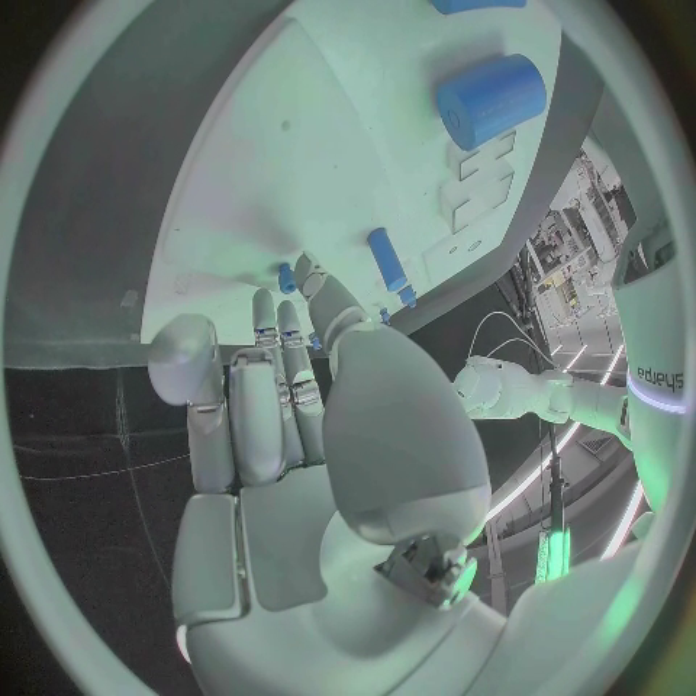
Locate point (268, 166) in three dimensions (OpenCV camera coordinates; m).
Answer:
(-0.036, -0.072, 0.077)

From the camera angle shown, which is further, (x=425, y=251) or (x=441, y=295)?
(x=441, y=295)

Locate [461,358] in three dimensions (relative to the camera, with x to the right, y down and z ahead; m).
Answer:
(0.497, 0.039, 0.704)

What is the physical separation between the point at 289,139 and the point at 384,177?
0.219 feet

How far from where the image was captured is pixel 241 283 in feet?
0.463

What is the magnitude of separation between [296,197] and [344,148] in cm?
3.6

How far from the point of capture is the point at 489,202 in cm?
12.9

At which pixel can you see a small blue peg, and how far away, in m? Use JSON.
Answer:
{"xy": [286, 277], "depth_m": 0.128}

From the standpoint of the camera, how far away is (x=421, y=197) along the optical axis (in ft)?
0.439

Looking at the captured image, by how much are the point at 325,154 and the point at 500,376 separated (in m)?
0.445

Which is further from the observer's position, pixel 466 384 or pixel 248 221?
pixel 466 384

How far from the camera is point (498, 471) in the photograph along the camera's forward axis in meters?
0.828

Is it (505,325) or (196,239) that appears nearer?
(196,239)

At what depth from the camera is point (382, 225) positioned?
0.149 m

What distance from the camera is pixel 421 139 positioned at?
3.45 inches

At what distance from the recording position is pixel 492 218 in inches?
7.36

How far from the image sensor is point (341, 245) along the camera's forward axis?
0.505 ft
